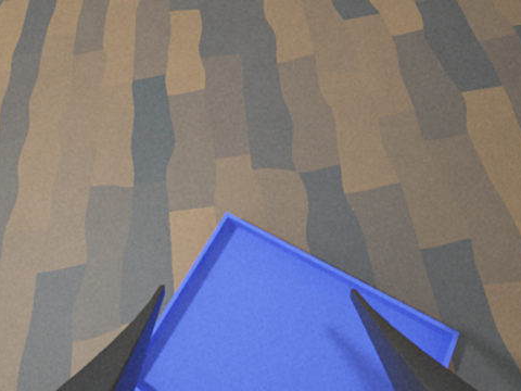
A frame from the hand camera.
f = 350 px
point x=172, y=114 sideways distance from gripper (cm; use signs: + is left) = 8
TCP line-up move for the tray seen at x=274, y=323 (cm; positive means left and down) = -2, 8
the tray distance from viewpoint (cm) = 27
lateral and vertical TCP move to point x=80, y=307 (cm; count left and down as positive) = 14, 8
